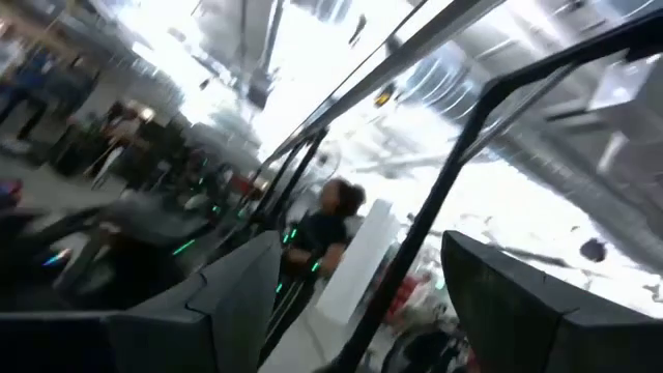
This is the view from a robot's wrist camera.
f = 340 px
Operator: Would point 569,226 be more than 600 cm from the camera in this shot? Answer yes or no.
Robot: No.
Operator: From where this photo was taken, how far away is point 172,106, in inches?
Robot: Approx. 189.1 in.
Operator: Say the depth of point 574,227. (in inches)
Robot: Approx. 151.8 in.
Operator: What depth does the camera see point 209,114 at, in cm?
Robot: Approx. 480.8 cm.
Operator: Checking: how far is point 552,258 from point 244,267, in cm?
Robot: Approx. 479.4 cm.
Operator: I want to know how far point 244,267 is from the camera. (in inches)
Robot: Approx. 3.0 in.
